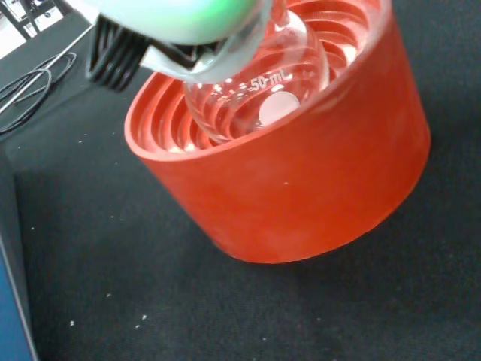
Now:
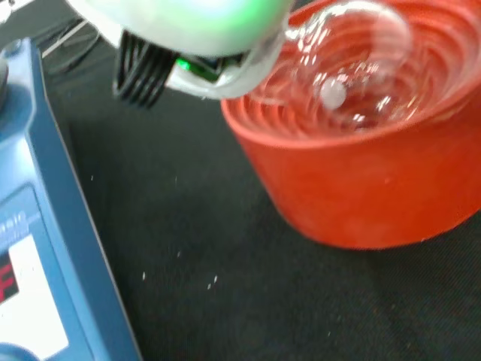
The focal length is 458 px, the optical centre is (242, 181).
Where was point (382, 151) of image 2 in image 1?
[271, 152]
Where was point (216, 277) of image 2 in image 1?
[144, 316]
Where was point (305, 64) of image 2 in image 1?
moved
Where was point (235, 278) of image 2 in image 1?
[163, 313]
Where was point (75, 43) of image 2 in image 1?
[29, 96]
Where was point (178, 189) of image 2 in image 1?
[113, 227]
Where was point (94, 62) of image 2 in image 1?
[43, 113]
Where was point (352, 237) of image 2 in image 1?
[273, 250]
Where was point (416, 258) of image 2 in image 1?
[341, 263]
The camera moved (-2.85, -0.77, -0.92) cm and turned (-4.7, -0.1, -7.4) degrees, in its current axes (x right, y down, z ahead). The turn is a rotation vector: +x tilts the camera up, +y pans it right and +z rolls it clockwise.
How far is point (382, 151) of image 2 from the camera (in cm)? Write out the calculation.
In image 1: (271, 152)
Lens distortion: small
Without the rotation = (271, 152) rotated by (4.7, 0.1, 7.4) degrees = (278, 118)
Shift in x = 278 - 382 = -104 px
Pixels from centre = 278 - 242 = 36 px
Depth = (focal length * move right - pixels from centre * move ahead) / shift = (458 * (-2.85) - 36 * (-0.92)) / (-104) = (-1305.3 - (-33.12)) / (-104) = -1272.18 / (-104) = 12.2 cm
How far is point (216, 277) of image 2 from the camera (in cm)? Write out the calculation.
In image 1: (144, 316)
Lens distortion: small
Without the rotation = (144, 316) rotated by (4.7, 0.1, 7.4) degrees = (133, 263)
Shift in x = 133 - 216 = -83 px
Pixels from centre = 133 - 242 = -109 px
Depth = (focal length * move right - pixels from centre * move ahead) / shift = (458 * (-2.85) - (-109) * (-0.92)) / (-83) = (-1305.3 - 100.28) / (-83) = -1405.58 / (-83) = 16.9 cm
